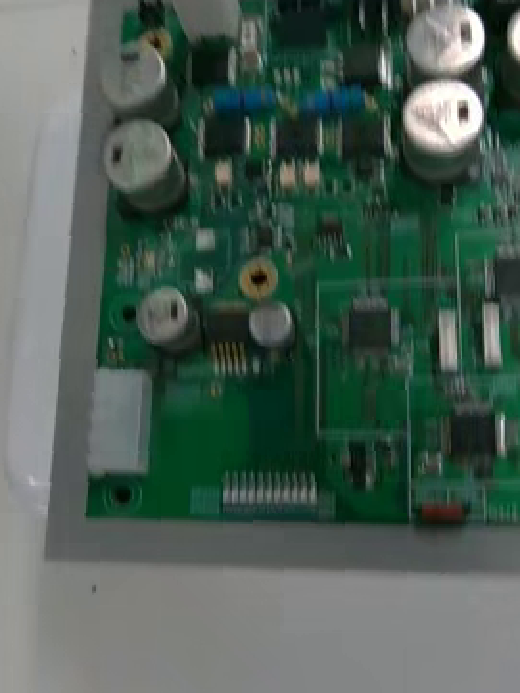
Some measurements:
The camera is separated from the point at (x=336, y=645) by 295 mm.
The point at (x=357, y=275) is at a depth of 180 mm.
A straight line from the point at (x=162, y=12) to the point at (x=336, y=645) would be 234 mm long.
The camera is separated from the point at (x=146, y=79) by 186 mm.
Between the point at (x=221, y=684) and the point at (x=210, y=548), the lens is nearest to the point at (x=210, y=548).
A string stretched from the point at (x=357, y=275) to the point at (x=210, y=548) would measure 72 mm.
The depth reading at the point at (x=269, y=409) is 176 mm.
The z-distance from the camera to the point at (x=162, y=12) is 203 mm.
